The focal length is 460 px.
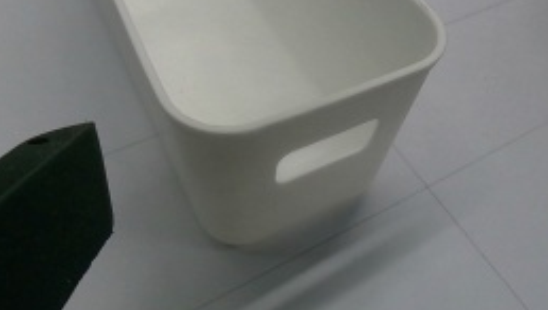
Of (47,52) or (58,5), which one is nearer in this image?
(47,52)

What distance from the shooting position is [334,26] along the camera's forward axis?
21.7cm

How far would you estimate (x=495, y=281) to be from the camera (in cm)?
20.0

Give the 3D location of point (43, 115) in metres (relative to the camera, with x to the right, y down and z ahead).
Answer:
(-0.120, -0.020, 0.250)

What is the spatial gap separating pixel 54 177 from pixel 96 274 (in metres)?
0.141

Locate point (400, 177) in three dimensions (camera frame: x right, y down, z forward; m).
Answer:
(0.065, 0.012, 0.231)

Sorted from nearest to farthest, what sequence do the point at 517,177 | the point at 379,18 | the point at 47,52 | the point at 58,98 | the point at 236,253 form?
the point at 379,18 < the point at 236,253 < the point at 517,177 < the point at 58,98 < the point at 47,52

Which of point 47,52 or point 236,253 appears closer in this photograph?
point 236,253

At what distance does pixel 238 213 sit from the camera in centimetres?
17.3

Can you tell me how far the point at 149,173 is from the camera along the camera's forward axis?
0.231 metres

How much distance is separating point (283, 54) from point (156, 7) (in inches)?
3.51

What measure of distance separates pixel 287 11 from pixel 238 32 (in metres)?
0.043

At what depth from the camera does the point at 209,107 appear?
255 millimetres

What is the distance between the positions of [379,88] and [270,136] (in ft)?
0.120

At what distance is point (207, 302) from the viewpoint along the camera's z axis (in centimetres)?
19.4

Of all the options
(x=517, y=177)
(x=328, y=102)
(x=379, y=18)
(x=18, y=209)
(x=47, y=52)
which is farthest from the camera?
(x=47, y=52)

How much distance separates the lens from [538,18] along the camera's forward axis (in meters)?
0.306

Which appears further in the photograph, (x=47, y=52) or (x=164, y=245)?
(x=47, y=52)

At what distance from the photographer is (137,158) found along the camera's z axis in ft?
0.773

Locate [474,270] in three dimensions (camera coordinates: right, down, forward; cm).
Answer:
(9.2, 5.3, 20.3)

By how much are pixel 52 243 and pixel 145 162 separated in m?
0.163

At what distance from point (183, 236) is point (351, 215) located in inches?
3.11

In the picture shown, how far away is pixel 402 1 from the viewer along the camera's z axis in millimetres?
167
